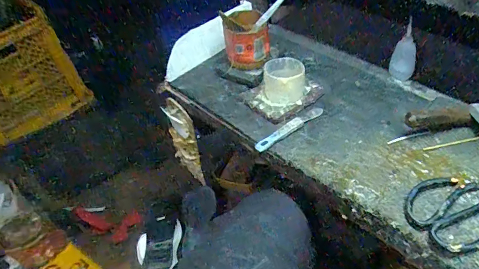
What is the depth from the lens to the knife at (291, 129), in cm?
56.8
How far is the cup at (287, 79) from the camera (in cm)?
60.4
